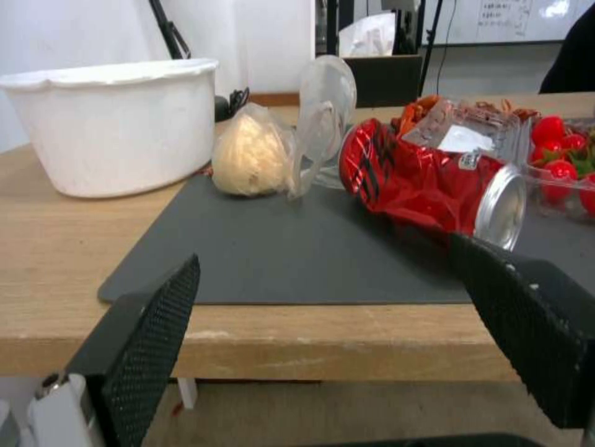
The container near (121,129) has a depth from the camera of 12in.
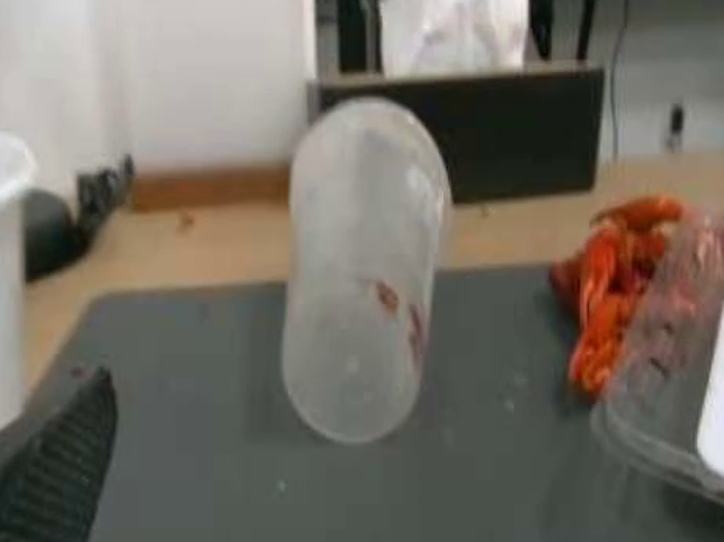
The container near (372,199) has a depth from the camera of 14in.
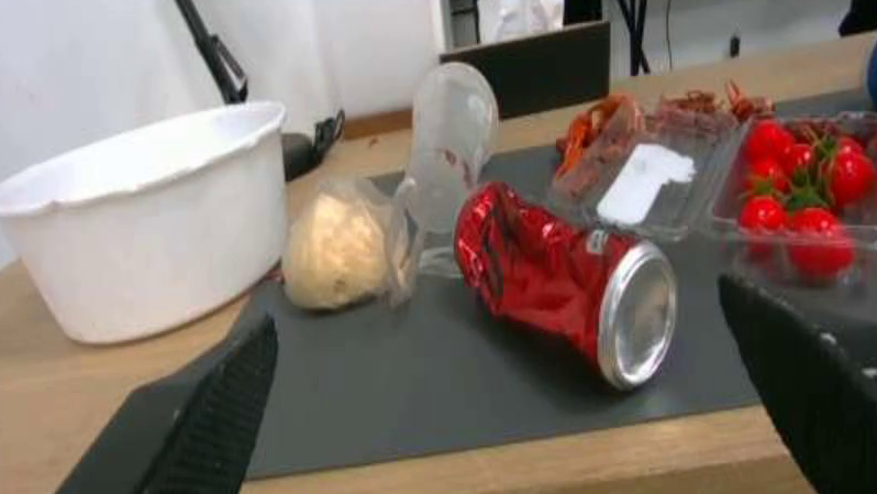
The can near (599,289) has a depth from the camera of 10in.
